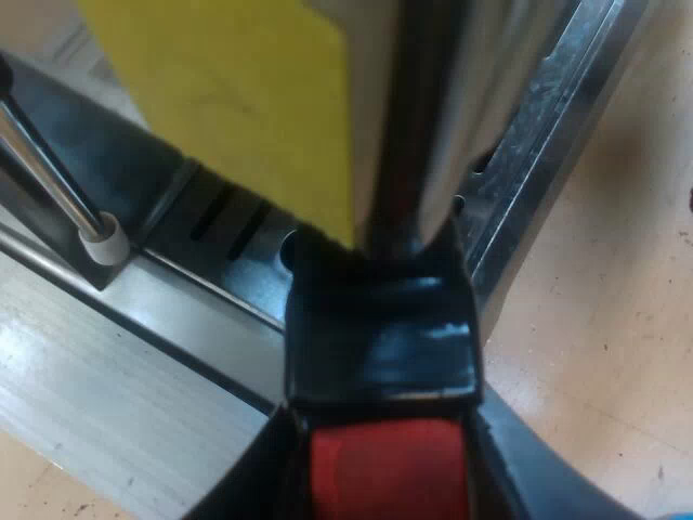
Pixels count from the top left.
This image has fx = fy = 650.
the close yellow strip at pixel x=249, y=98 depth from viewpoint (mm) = 55
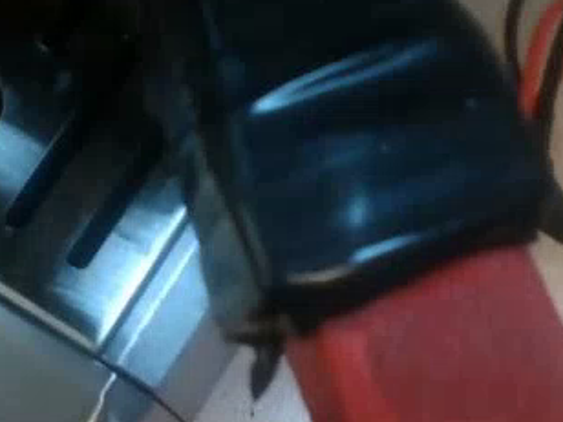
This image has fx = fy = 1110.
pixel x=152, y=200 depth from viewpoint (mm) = 227
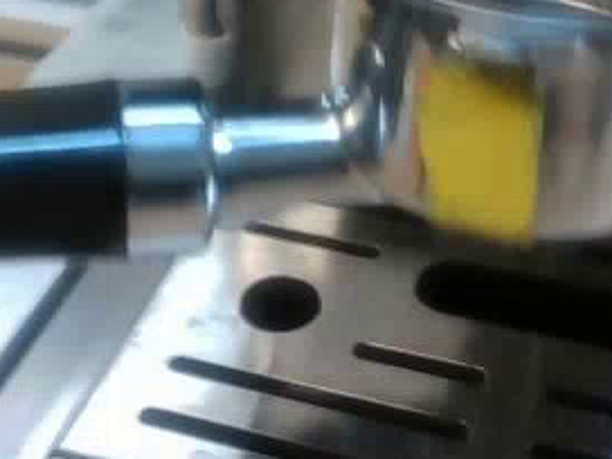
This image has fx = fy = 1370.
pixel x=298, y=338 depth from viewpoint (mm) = 301
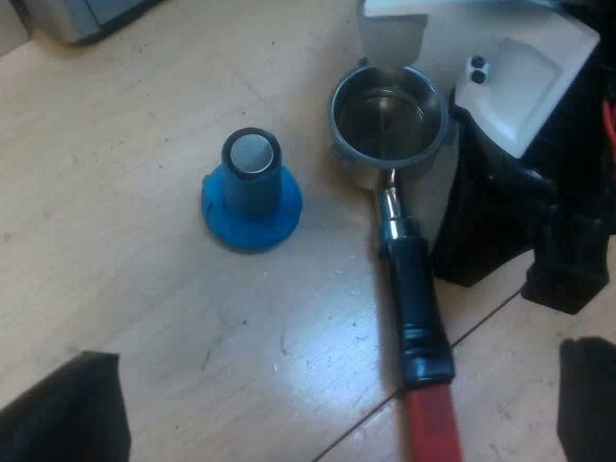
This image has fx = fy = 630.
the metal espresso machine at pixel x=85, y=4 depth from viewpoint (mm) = 315
